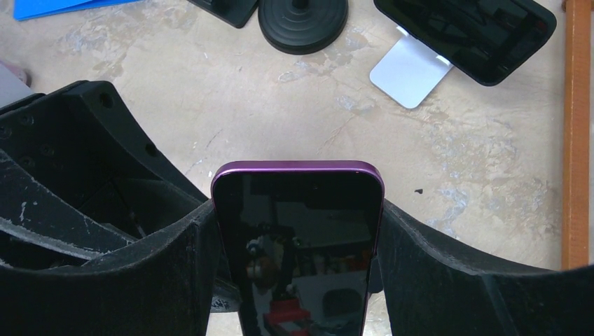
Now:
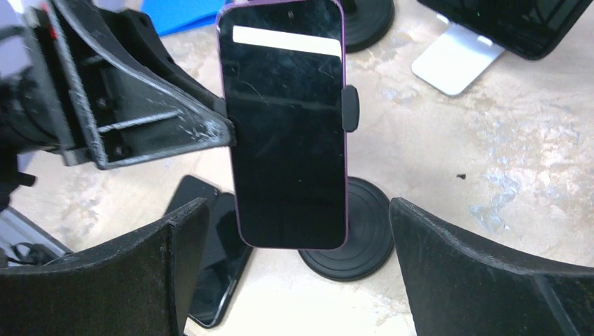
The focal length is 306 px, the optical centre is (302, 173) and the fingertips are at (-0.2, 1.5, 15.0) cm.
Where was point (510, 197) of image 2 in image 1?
[460, 210]
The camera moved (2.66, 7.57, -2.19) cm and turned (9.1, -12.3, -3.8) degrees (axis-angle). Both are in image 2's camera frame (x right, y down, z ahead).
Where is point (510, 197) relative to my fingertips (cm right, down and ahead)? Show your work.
Match in image 1: (460, 210)
Lens distortion: small
With the camera's turn undone = (460, 210) rotated by (-9.1, 12.3, 3.8) degrees = (559, 286)
Parallax in y = 286 - 197 = 89 px
Pixels from centre = 286 - 173 = 113 px
Depth = (focal length × move down - pixels from centre × move ahead) / parallax = (306 × 7.57 - 113 × (-2.19)) / 89 = (2316.42 - (-247.47)) / 89 = 2563.89 / 89 = 28.8 cm
Right of the camera ≈ 19.8 cm
Down from the camera ≈ 2.4 cm
Offset = (right, down, depth) - fingertips = (19.8, 2.4, 28.8) - (-0.2, 1.5, 15.0) = (20.0, 0.9, 13.8) cm
Would the fingertips close on that exact spot? no
